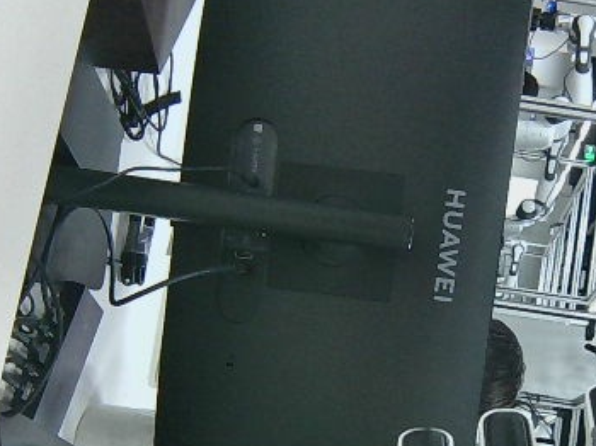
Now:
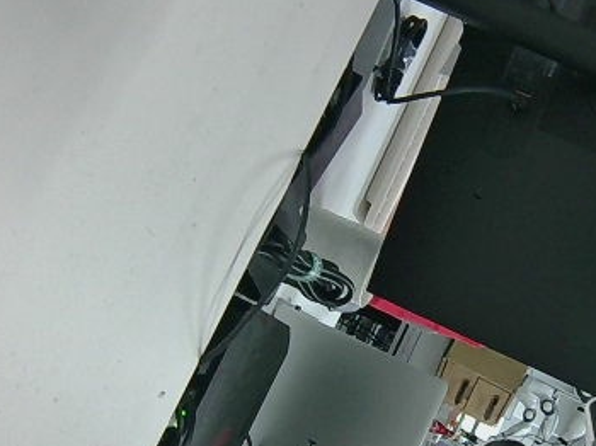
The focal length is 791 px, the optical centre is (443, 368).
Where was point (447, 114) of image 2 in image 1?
[177, 300]
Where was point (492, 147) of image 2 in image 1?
[230, 315]
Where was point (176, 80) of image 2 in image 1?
out of view
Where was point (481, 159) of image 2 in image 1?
[222, 329]
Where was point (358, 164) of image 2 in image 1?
[133, 344]
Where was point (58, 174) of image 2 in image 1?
out of view
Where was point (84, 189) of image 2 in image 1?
out of view
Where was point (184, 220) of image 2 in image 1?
out of view
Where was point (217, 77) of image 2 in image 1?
out of view
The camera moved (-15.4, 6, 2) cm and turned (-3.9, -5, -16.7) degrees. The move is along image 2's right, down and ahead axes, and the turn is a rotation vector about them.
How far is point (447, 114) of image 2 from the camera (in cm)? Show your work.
Match in image 1: (177, 300)
Lens distortion: small
Without the rotation = (177, 300) rotated by (3.9, 5, 16.7) degrees = (286, 185)
Disparity in x = 286 - 447 = -161 px
Pixels from centre = 286 - 443 = -157 px
Depth = (focal length · move right - pixels from centre · move ahead) / disparity = (791 · (-15.4) - (-157) · 2) / (-161) = (-12181.4 - (-314)) / (-161) = -11867.4 / (-161) = 73.7 cm
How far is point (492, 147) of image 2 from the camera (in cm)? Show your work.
Match in image 1: (230, 315)
Lens distortion: small
Without the rotation = (230, 315) rotated by (3.9, 5, 16.7) degrees = (332, 214)
Disparity in x = 332 - 492 = -160 px
Pixels from centre = 332 - 443 = -111 px
Depth = (focal length · move right - pixels from centre · move ahead) / disparity = (791 · (-15.4) - (-111) · 2) / (-160) = (-12181.4 - (-222)) / (-160) = -11959.4 / (-160) = 74.7 cm
